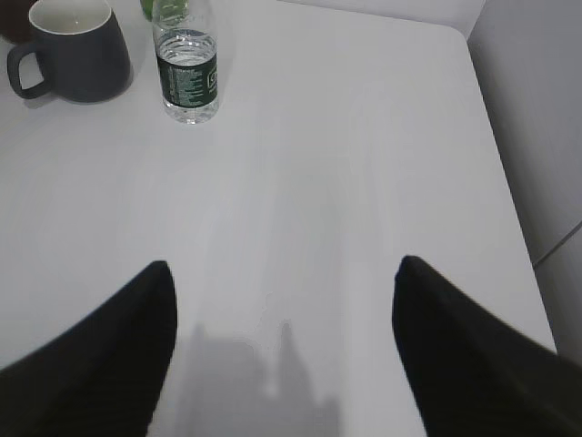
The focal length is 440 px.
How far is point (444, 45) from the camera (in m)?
0.640
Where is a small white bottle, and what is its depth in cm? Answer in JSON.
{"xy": [185, 29], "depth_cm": 39.9}
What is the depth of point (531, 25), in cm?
52.2
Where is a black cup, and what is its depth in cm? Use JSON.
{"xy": [79, 47], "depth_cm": 41.7}
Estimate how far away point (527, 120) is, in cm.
50.5
